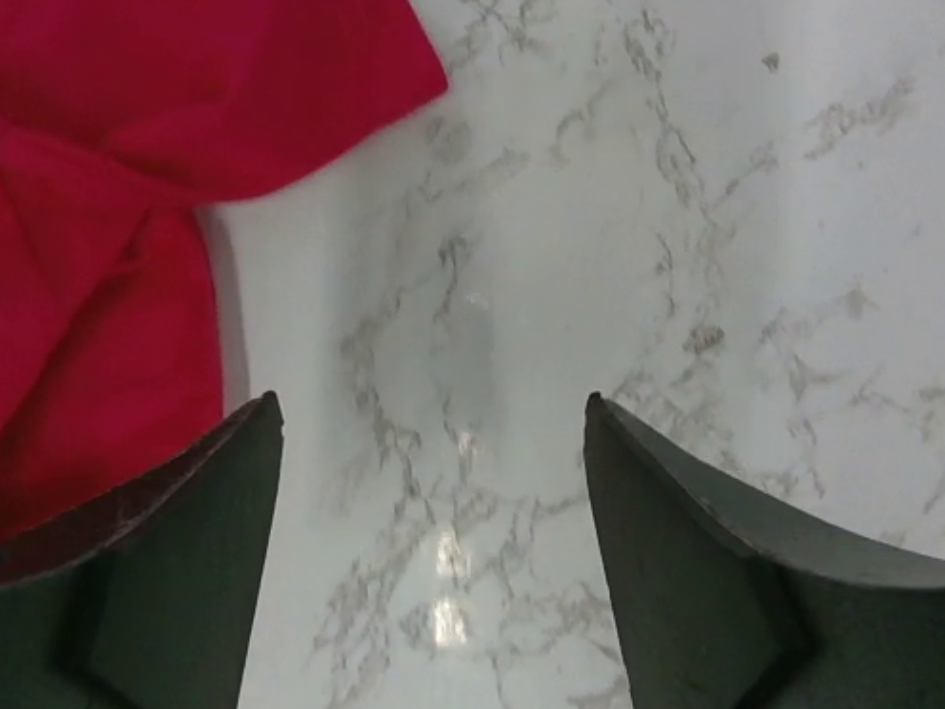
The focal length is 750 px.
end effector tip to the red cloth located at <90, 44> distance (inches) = 4.6
